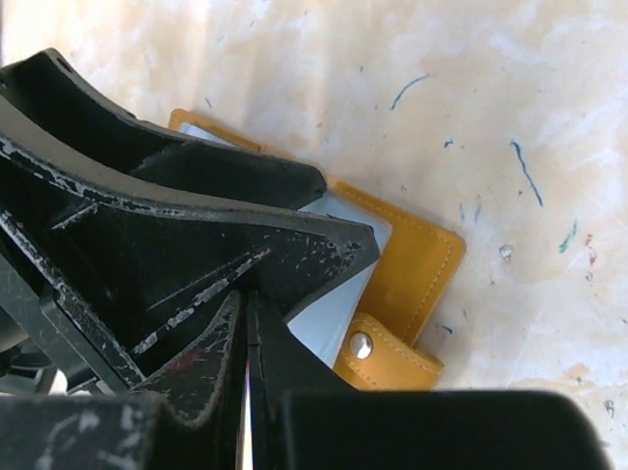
In camera coordinates, the point at (387, 251) has a depth of 20 centimeters.
The depth of the point at (241, 342) is 11 centimeters.
In terms of distance to the camera, between the point at (361, 86) and the point at (558, 317) the larger belongs to the point at (361, 86).
From where the picture was taken, the point at (245, 247) is about 14 centimeters away.
From the look of it, the point at (167, 99) is 27 centimeters from the camera.
The distance from the camera to the point at (273, 54) is 23 centimeters.
